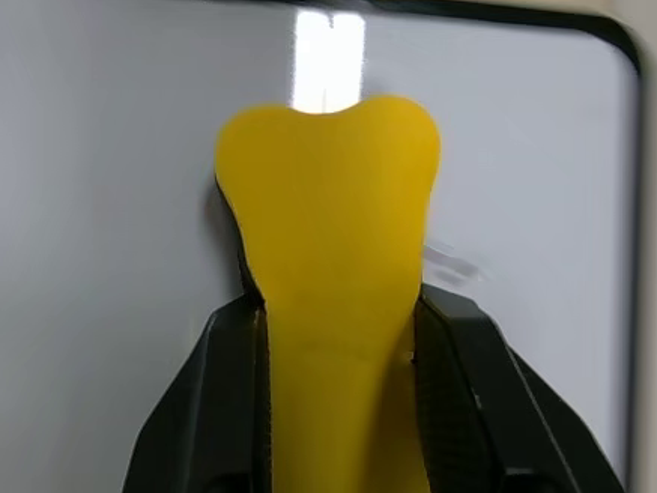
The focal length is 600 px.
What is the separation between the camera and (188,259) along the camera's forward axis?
108 mm

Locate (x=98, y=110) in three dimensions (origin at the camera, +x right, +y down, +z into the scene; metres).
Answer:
(-0.042, -0.025, 0.104)

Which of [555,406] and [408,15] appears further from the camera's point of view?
[408,15]

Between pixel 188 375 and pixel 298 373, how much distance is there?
0.073 feet

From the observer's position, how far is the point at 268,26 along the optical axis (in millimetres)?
111

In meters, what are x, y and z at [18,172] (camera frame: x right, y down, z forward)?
(-0.055, -0.013, 0.102)

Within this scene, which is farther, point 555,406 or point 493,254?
point 493,254

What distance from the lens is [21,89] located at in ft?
0.334

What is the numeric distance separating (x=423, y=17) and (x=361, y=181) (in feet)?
0.146

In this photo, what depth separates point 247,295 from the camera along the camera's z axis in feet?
0.314

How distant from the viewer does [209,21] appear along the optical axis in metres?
0.109

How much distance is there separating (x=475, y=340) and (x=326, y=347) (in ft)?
0.077

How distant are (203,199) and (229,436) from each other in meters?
0.055

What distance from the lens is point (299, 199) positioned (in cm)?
9.1

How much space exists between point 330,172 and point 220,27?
40 millimetres

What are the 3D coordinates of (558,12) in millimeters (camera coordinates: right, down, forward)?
(47, -48, 125)

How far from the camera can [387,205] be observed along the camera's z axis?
0.306ft

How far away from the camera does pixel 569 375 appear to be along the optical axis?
12.1cm

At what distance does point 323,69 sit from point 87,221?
0.052 meters

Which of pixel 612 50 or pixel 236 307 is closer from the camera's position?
pixel 236 307

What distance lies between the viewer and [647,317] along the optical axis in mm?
129
